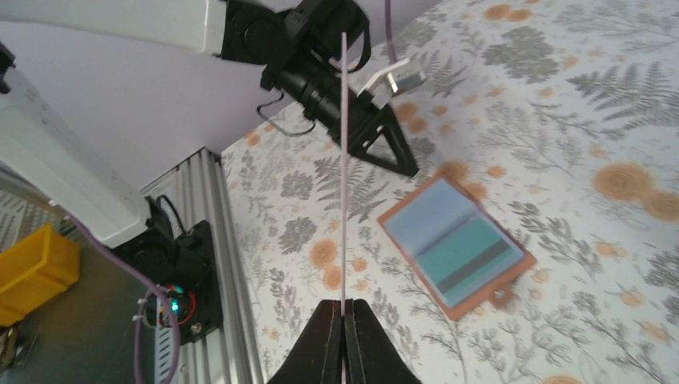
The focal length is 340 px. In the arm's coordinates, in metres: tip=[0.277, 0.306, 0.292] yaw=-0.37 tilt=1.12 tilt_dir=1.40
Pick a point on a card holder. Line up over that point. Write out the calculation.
Card holder: at (468, 260)
Going straight down, the gripper lands: below the image
Offset right in the image ≈ 0.022 m
Offset up in the image ≈ 0.132 m
Image right, in the arm's axes = (cos(yaw), sin(yaw)) = (cos(-0.37), sin(-0.37)) = (0.932, -0.362)
Image up, in the arm's axes = (-sin(yaw), cos(yaw)) = (0.362, 0.932)
Move = offset right · image right + offset up · image up = 0.022 · (0.932, -0.362) + 0.132 · (0.362, 0.932) = (0.068, 0.115) m
Goal = tip + move = (0.277, 0.306) + (0.068, 0.115) = (0.345, 0.421) m
Distance to move = √(0.068² + 0.115²) = 0.134 m
Already lined up (within 0.02 m)? 0.134 ≥ 0.02, so no
